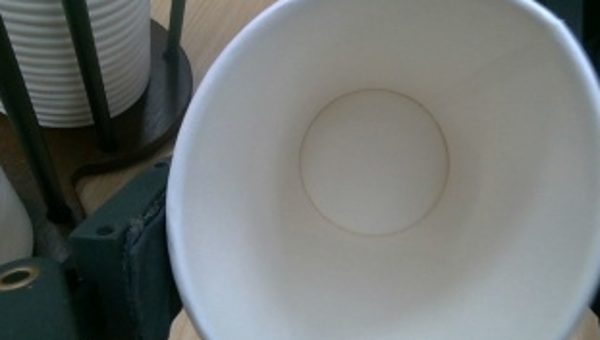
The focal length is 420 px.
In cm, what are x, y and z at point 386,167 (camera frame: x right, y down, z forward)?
(2.7, -0.1, 12.9)

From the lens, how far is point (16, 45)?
15.6 cm

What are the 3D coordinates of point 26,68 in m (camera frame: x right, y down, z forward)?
(-0.104, -0.038, 0.165)

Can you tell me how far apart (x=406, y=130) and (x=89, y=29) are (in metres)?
0.107

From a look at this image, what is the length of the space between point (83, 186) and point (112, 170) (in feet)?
0.046

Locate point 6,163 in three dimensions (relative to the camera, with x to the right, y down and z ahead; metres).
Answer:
(-0.123, -0.003, 0.184)

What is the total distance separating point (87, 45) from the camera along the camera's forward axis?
14.4cm

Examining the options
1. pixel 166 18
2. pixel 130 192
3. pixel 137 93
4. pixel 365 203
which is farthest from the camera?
pixel 166 18

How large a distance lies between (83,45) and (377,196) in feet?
0.356

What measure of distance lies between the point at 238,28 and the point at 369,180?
185 mm

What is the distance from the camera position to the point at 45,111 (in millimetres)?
186

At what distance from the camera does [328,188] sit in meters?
0.135

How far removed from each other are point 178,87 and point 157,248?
16.7cm

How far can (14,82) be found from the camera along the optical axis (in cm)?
11.2

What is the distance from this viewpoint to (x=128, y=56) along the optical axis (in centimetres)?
18.7

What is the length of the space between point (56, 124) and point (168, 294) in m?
0.148

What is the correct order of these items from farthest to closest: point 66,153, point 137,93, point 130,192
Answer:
point 137,93 > point 66,153 > point 130,192

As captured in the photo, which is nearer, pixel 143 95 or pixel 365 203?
pixel 365 203

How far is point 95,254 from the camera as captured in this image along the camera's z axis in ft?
0.221

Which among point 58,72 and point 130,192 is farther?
point 58,72

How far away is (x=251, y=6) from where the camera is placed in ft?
0.955

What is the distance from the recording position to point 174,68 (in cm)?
23.3

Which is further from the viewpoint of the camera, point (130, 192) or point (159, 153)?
point (159, 153)
